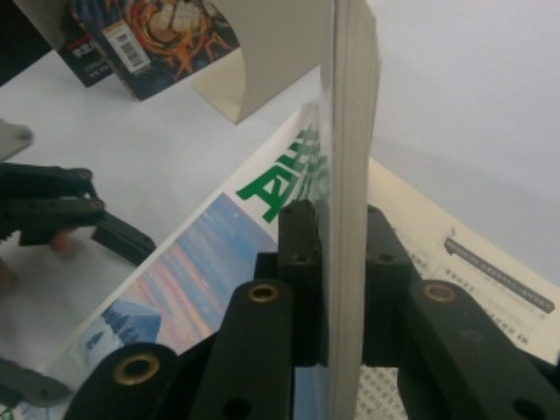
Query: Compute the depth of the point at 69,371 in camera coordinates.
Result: 22.4 cm.
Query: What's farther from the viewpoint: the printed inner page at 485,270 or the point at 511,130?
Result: The point at 511,130.
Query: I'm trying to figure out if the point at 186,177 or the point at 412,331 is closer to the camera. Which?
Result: The point at 412,331.
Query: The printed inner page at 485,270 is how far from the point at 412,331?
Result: 14.5 cm.
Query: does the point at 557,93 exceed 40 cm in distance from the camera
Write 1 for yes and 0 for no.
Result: 0
